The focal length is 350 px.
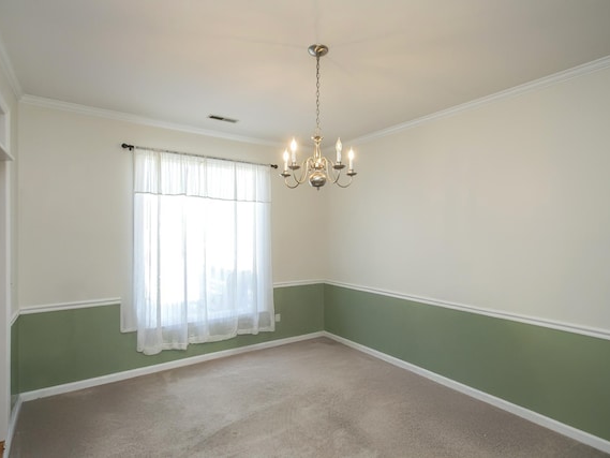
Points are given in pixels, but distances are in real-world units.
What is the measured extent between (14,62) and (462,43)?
3041mm

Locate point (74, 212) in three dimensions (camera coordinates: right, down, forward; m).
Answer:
(-2.17, -0.15, 3.33)

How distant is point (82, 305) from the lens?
3350 millimetres

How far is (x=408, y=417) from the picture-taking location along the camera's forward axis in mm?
2733

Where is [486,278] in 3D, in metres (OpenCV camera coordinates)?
(1.62, 0.44, 3.03)

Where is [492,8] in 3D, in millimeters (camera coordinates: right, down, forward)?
(1001, -1176, 1806)

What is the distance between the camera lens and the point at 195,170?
3924 millimetres

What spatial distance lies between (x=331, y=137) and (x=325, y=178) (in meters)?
2.35

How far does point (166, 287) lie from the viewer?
12.2 feet

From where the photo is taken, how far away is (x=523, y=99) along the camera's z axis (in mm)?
2765

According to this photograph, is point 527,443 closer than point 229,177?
Yes

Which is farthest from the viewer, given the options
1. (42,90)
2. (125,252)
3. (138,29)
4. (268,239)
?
(268,239)

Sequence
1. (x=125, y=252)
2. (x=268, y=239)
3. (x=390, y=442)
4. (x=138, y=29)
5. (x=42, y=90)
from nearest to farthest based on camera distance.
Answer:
1. (x=138, y=29)
2. (x=390, y=442)
3. (x=42, y=90)
4. (x=125, y=252)
5. (x=268, y=239)

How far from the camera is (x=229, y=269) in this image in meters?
4.12

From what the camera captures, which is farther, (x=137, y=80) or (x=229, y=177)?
(x=229, y=177)

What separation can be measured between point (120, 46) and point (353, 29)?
4.83ft

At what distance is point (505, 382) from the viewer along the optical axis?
2858 mm

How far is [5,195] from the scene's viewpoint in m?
2.43

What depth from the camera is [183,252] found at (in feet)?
12.4

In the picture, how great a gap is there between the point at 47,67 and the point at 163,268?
198 cm

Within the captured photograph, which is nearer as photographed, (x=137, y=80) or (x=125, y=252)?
(x=137, y=80)

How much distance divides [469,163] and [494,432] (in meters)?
2.22

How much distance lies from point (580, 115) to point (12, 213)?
175 inches
